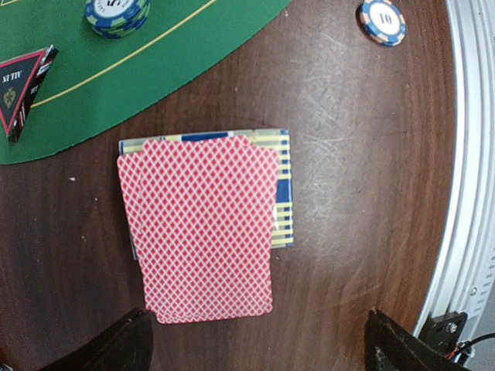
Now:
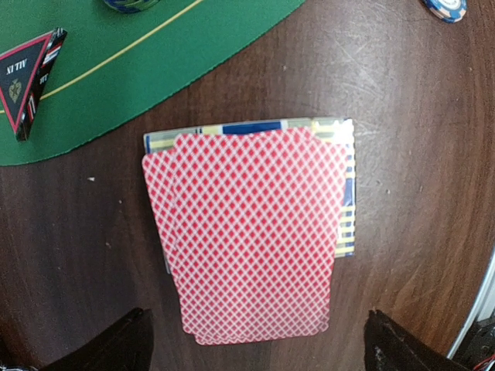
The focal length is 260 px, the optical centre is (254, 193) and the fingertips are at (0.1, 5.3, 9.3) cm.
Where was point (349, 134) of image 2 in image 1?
[285, 142]
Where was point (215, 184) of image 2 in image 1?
[173, 179]
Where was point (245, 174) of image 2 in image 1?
[196, 172]
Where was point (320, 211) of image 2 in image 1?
[257, 203]
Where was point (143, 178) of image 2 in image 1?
[117, 174]
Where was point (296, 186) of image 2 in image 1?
[236, 182]
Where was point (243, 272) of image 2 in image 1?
[195, 254]
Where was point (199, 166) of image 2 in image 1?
[161, 165]
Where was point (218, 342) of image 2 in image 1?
[176, 320]
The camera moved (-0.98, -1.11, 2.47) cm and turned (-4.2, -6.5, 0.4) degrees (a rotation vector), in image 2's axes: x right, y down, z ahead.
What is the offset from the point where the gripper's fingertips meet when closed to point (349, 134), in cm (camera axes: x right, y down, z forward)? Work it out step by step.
Match in image 1: (285, 142)
Lens distortion: too large to triangulate
Depth ~ 10.5 cm
Right of the camera ~ 4.1 cm
Down from the camera ~ -2.5 cm
From the fingertips = (right, down, depth) - fingertips = (4.1, -2.5, 10.5) - (0.1, 5.3, 9.3) = (4.0, -7.8, 1.2) cm
Between the fingers? no
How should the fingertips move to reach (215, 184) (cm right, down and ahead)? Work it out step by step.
Match in image 1: (173, 179)
Lens distortion: small
With the camera's turn undone = (173, 179) rotated by (4.2, 6.5, -0.4) degrees = (204, 161)
Shift in y = 161 - 184 = -23 px
Pixels from centre = 161 - 193 = -32 px
Depth = (focal length * move down - pixels from centre * move ahead) / shift = (260 * (-1.11) - (-32) * 2.47) / (-23) = (-288.6 - (-79.04)) / (-23) = -209.56 / (-23) = 9.1 cm
Right of the camera = (x - centre x) * depth / focal length = (215 - 254) * 9.1 / 260 = -1.4 cm
Down from the camera = (y - centre y) * depth / focal length = (184 - 193) * 9.1 / 260 = -0.3 cm
From the fingertips = (right, down, depth) - fingertips = (-1.4, -0.3, 9.1) - (0.1, 5.3, 9.3) = (-1.5, -5.6, -0.2) cm
Between the fingers? no
